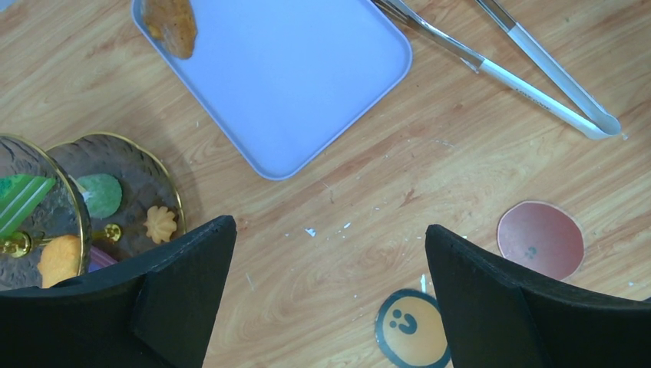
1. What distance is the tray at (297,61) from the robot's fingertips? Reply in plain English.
Approximately 28.9 centimetres.
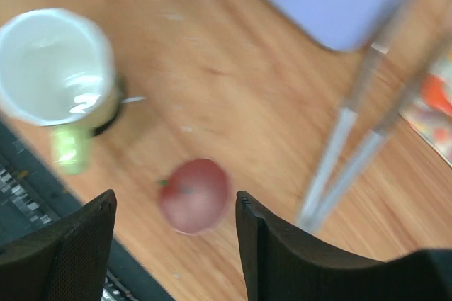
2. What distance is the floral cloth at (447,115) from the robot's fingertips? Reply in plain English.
Approximately 36.6 centimetres.
